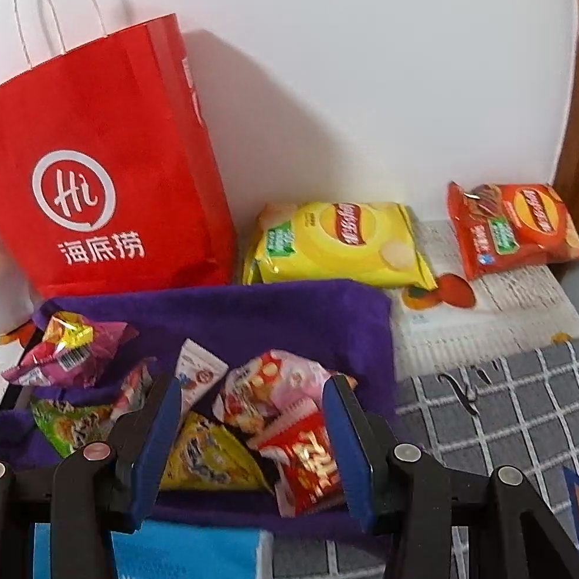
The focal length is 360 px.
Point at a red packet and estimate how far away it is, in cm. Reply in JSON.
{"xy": [309, 466], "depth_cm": 19.3}
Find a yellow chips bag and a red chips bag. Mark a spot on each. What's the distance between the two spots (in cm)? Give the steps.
Yellow chips bag: pixel (339, 244), depth ~ 34.7 cm
Red chips bag: pixel (514, 226), depth ~ 32.6 cm
Offset across the image ~ 21.3 cm
Depth offset = 34.7 - 32.6 = 2.1 cm
Total distance = sqrt(offset across the image**2 + depth offset**2) = sqrt(21.3**2 + 2.1**2) = 21.4 cm
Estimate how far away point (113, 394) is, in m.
0.304
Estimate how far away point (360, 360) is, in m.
0.268
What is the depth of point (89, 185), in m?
0.274
